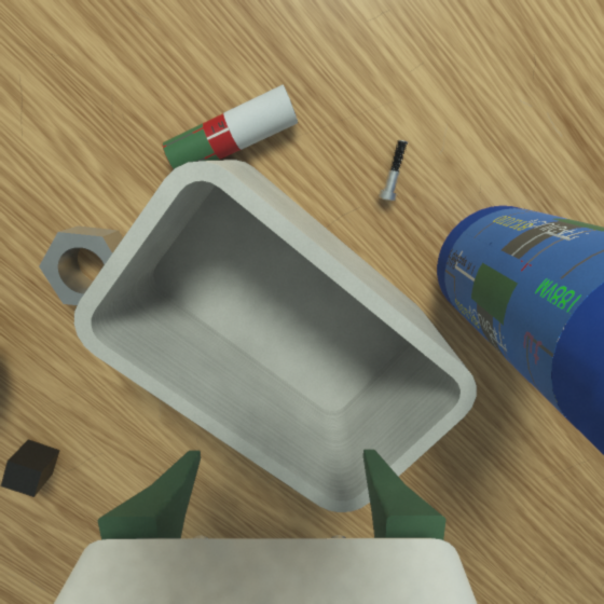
Prompt: How far does the block near (x=29, y=468) lie from the point of view of this shot (metres)? Use a full sentence.
Response: The distance from the camera to the block near (x=29, y=468) is 0.261 meters.

Prompt: what depth is point (x=260, y=1) at
In metres, please. Use a full sentence.
Response: Along the camera's viewing axis, point (x=260, y=1) is 0.202 meters out.

Prompt: whether the bin near (x=272, y=334) is farther from the viewer than the battery near (x=233, y=129)
Reply YES or NO.
Response: YES

Prompt: need distance the block near (x=29, y=468) to the nut near (x=67, y=263)
In metres, please. Use a full sentence.
Response: Between the block near (x=29, y=468) and the nut near (x=67, y=263), the distance is 0.132 meters.

